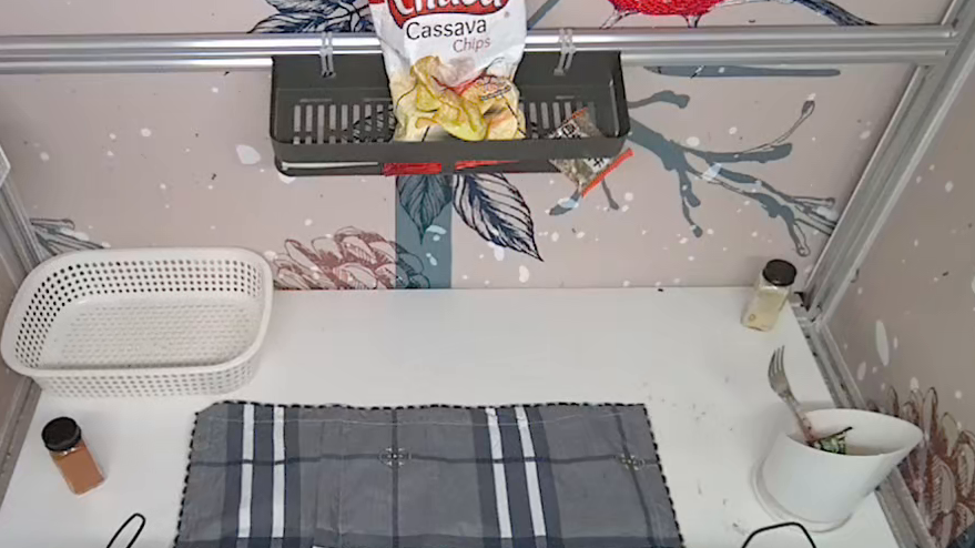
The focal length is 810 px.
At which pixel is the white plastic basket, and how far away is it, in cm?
(85, 322), 122.1 cm
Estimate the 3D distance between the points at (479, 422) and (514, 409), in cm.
5.3
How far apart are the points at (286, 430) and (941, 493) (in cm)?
83.6
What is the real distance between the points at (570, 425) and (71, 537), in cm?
65.7
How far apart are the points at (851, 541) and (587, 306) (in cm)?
46.9
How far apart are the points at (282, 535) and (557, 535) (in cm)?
33.7
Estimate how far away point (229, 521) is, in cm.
99.3
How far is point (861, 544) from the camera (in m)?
0.97
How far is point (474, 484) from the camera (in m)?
1.03
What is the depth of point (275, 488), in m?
1.02
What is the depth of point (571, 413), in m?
1.10
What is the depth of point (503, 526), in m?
0.99
